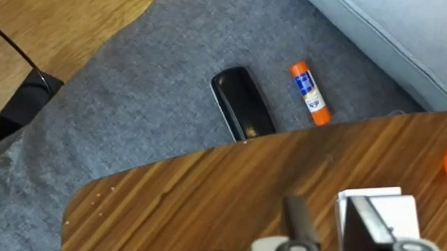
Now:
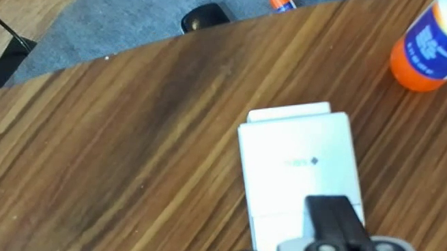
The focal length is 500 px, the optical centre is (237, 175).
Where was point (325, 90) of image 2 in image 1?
[398, 178]
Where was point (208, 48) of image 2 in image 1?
[317, 141]
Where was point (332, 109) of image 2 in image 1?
[403, 192]
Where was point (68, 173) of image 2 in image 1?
[214, 225]
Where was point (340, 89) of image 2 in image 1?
[408, 178]
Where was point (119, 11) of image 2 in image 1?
[152, 64]
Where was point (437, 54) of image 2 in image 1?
out of view
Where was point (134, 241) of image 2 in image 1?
out of view
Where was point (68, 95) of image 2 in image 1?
[216, 167]
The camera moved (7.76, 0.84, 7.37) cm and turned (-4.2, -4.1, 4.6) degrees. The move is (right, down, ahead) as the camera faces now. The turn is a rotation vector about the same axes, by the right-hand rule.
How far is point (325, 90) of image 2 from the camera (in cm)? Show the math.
Match in image 1: (398, 178)
Lens distortion: small
Corrected for the turn = (398, 178) rotated by (4.2, 4.1, -4.6) degrees = (437, 126)
Shift in x = 437 - 325 = 112 px
Pixels from centre = 437 - 237 = 200 px
Depth = (focal length × move right - pixels from centre × move ahead) / shift = (500 × 7.76 - 200 × 7.37) / 112 = (3880 - 1474) / 112 = 2406 / 112 = 21.5 cm
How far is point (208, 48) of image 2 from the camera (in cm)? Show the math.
Match in image 1: (317, 141)
Lens distortion: small
Corrected for the turn = (317, 141) rotated by (4.2, 4.1, -4.6) degrees = (350, 95)
Shift in x = 350 - 208 = 142 px
Pixels from centre = 350 - 237 = 113 px
Depth = (focal length × move right - pixels from centre × move ahead) / shift = (500 × 7.76 - 113 × 7.37) / 142 = (3880 - 832.81) / 142 = 3047.19 / 142 = 21.5 cm
